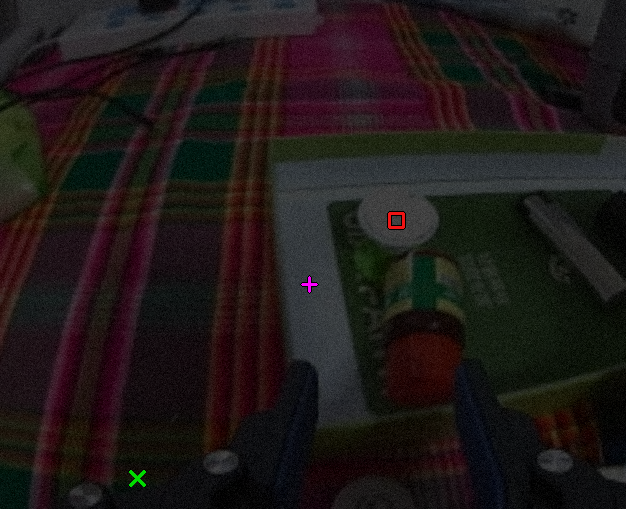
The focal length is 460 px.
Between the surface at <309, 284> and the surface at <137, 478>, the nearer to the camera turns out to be the surface at <137, 478>.
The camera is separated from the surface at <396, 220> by 19 cm.
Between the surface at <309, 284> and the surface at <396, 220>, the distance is 5 cm.
